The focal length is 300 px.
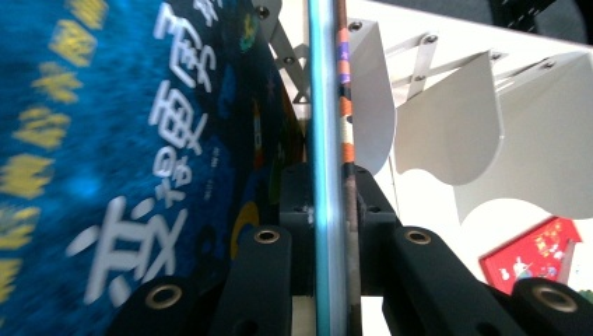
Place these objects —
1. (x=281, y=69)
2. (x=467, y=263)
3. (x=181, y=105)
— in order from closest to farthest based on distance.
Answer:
(x=181, y=105)
(x=281, y=69)
(x=467, y=263)

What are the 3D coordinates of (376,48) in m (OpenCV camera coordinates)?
(0.053, -0.077, 0.196)

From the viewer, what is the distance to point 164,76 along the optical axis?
0.313 feet

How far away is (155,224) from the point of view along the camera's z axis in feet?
0.310

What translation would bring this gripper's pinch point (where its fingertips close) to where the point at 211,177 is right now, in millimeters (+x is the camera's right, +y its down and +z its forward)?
(-45, -3, 13)

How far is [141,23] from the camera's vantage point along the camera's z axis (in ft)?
0.282

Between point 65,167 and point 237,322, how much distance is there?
52 millimetres

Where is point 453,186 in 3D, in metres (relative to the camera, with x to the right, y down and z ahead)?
(0.201, 0.025, 0.381)

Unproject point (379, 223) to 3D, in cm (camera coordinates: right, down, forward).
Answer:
(2.2, 1.4, 7.7)

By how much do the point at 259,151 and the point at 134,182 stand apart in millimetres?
88

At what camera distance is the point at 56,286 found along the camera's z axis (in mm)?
65

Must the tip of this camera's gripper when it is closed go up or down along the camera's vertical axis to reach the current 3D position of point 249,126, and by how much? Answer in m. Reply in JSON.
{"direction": "up", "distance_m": 0.028}

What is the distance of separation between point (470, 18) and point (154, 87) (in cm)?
177.9

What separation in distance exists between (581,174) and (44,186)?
350 mm

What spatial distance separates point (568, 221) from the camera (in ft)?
1.377

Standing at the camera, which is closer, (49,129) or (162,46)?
(49,129)

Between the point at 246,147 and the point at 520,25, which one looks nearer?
the point at 246,147

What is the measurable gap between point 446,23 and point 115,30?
205 millimetres

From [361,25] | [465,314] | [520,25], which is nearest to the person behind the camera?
[465,314]

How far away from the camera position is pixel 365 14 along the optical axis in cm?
19.1

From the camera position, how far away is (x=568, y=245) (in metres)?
0.407

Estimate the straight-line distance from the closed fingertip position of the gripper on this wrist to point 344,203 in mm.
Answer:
38

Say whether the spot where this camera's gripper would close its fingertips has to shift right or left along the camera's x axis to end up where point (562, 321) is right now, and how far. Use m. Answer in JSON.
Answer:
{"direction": "right", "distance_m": 0.034}

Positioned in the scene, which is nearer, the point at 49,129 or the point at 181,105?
the point at 49,129

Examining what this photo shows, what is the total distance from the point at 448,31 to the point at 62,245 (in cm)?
24.2

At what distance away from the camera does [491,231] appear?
389mm

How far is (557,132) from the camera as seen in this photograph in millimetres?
267
